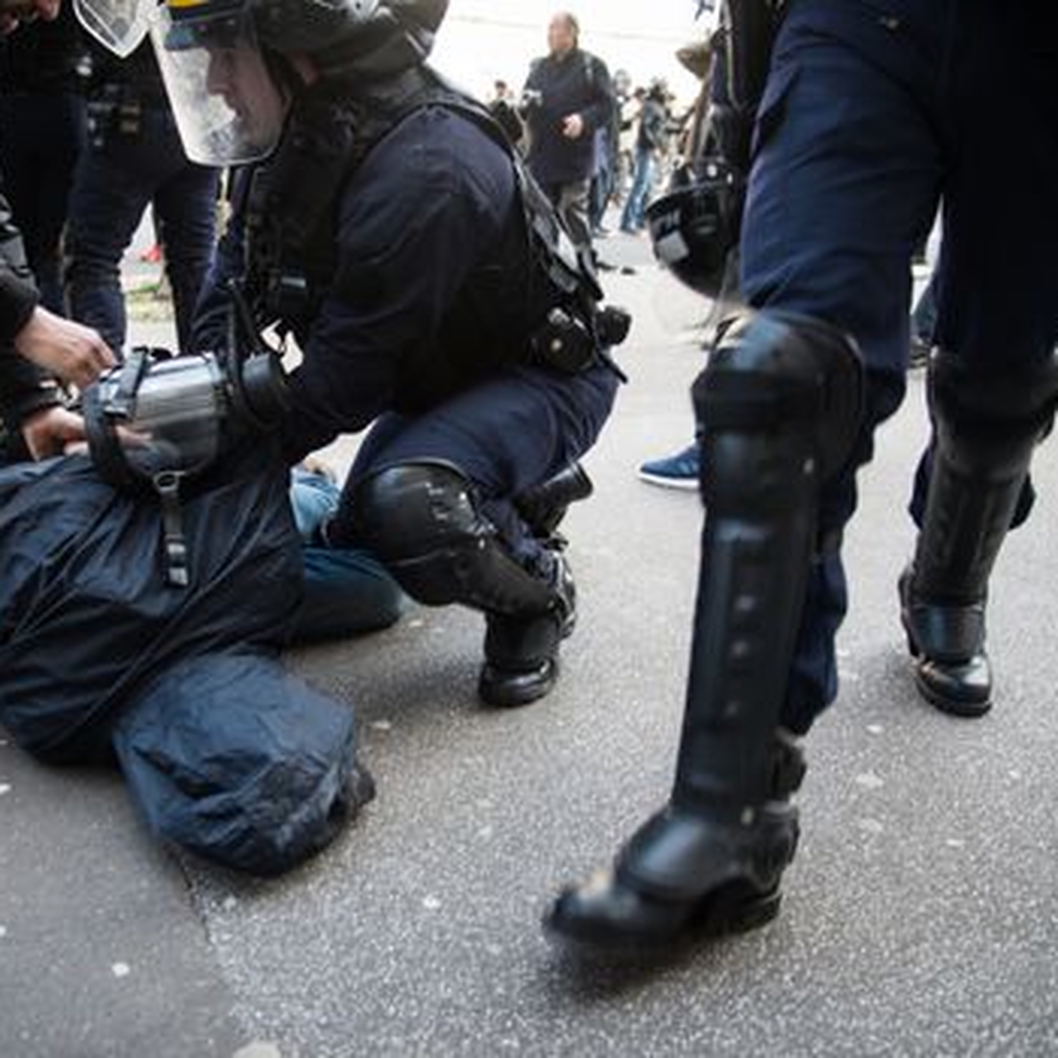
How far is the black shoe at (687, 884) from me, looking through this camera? approximately 1639 millimeters
